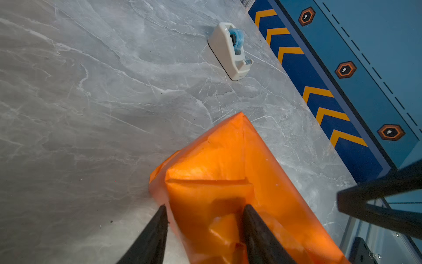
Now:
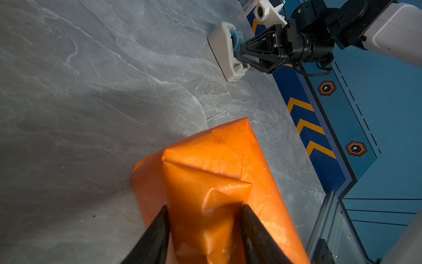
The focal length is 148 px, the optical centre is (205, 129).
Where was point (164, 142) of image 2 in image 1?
[172, 147]
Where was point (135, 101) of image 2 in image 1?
[142, 113]
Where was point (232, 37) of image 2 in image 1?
[231, 35]
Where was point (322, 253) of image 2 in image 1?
[360, 254]
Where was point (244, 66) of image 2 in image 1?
[248, 62]
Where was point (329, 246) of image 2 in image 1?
[369, 245]
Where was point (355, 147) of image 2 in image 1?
[389, 131]
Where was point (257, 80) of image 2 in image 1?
[264, 74]
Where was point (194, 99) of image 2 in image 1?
[199, 103]
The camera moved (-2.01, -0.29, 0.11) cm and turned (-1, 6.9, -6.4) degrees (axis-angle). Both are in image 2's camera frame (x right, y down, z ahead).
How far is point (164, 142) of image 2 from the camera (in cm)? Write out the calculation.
Match in image 1: (172, 147)
Lens distortion: small
With the camera's turn undone = (172, 147) rotated by (1, -6.9, 6.4) degrees = (151, 140)
Shift in x = 151 − 164 = -13 px
Pixels from centre = 151 − 205 = -54 px
Depth = (focal length × move right − pixels from centre × move ahead) ÷ shift = (148 × (-2.01) − (-54) × 0.11) ÷ (-13) = (-297.48 − (-5.94)) ÷ (-13) = -291.54 ÷ (-13) = 22.4 cm
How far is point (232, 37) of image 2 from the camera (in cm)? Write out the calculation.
Match in image 1: (231, 35)
Lens distortion: small, but non-square pixels can throw off triangulation
Estimated depth ≈ 33.2 cm
